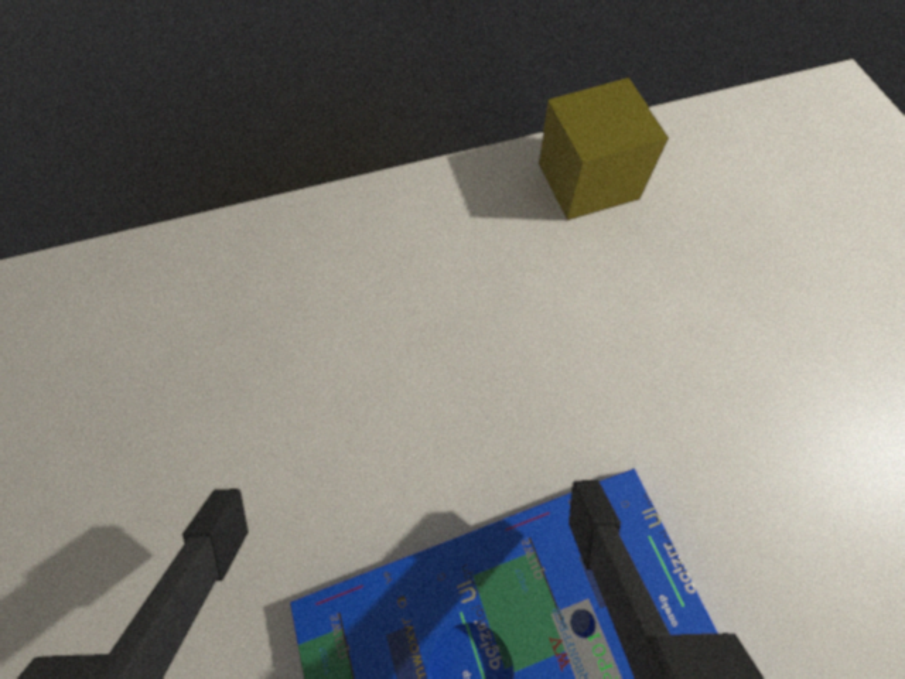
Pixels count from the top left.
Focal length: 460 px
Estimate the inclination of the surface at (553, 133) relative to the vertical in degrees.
roughly 0 deg

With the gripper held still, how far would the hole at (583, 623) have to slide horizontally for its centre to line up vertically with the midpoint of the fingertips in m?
roughly 0.06 m

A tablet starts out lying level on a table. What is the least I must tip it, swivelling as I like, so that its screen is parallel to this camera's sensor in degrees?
roughly 23 deg

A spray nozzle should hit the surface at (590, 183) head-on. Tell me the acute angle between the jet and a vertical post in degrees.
roughly 90 deg

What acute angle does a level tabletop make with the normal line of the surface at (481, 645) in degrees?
roughly 90 deg

